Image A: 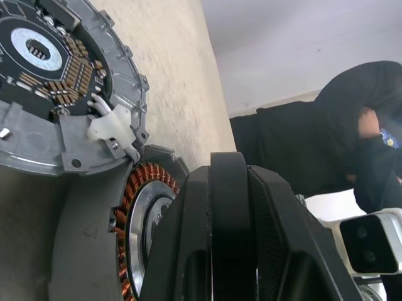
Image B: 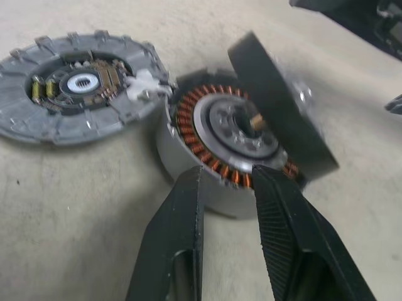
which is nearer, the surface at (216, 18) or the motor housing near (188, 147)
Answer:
the motor housing near (188, 147)
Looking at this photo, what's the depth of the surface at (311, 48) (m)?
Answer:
about 0.293 metres
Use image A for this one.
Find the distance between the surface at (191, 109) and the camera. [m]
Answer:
about 0.278 metres
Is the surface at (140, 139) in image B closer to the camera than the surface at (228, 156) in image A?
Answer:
no
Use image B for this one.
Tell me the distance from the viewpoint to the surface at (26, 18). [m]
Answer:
about 0.159 metres
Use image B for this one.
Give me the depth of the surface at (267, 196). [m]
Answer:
about 0.077 metres
